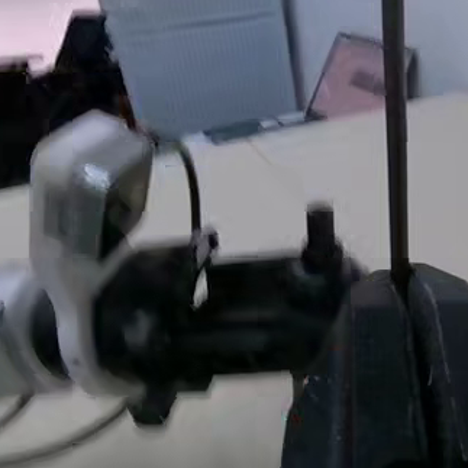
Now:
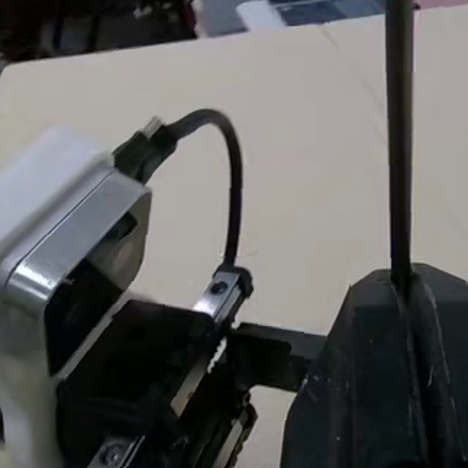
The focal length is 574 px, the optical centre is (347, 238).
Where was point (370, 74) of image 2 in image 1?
[291, 171]
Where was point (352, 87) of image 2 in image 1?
[277, 182]
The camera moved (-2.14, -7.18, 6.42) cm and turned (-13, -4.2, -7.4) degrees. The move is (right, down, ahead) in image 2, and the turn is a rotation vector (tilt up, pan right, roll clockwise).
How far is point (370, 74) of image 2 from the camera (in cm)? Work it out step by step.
In image 1: (291, 171)
Lens distortion: small
Without the rotation = (291, 171) rotated by (13, 4.2, 7.4) degrees = (350, 29)
Shift in y = 29 - 74 = -45 px
Pixels from centre = 29 - 238 = -209 px
Depth = (focal length * move down - pixels from centre * move ahead) / shift = (574 * (-7.18) - (-209) * 6.42) / (-45) = (-4121.32 - (-1341.78)) / (-45) = -2779.54 / (-45) = 61.8 cm
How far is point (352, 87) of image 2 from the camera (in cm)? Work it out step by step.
In image 1: (277, 182)
Lens distortion: small
Without the rotation = (277, 182) rotated by (13, 4.2, 7.4) degrees = (334, 40)
Shift in y = 40 - 87 = -47 px
Pixels from centre = 40 - 238 = -198 px
Depth = (focal length * move down - pixels from centre * move ahead) / shift = (574 * (-7.18) - (-198) * 6.42) / (-47) = (-4121.32 - (-1271.16)) / (-47) = -2850.16 / (-47) = 60.6 cm
